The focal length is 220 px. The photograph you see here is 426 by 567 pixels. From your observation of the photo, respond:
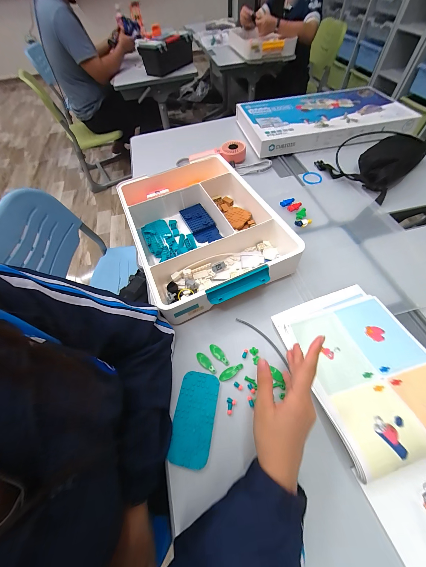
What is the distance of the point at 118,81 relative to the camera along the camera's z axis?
4.419ft

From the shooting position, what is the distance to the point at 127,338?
1.018ft

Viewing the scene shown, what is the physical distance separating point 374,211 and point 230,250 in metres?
0.391

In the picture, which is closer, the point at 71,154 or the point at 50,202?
the point at 50,202

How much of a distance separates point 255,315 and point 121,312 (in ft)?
0.814

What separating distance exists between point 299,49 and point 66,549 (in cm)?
197.2

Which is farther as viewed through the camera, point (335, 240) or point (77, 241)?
point (77, 241)

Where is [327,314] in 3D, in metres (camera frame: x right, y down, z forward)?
(0.215, 0.059, 0.406)

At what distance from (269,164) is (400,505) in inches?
30.53

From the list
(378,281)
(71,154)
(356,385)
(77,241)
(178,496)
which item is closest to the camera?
(178,496)

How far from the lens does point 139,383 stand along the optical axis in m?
0.311

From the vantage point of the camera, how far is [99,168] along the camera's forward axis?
1.908 m

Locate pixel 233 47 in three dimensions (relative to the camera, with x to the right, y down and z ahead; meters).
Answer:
(0.144, -1.686, 1.539)

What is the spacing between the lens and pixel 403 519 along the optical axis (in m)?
0.266

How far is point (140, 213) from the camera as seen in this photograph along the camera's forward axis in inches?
21.81

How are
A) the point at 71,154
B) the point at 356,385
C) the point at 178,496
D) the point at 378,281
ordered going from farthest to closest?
1. the point at 71,154
2. the point at 378,281
3. the point at 356,385
4. the point at 178,496

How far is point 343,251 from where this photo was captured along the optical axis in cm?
49.1

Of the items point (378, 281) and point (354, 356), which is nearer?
point (354, 356)

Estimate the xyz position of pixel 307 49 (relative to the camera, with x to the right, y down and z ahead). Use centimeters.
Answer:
(55.7, -137.9, 126.8)

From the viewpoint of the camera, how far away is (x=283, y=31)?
1.214m

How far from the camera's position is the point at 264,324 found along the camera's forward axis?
417 mm

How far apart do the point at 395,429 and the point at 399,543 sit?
0.121 metres

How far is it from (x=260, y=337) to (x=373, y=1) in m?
2.727
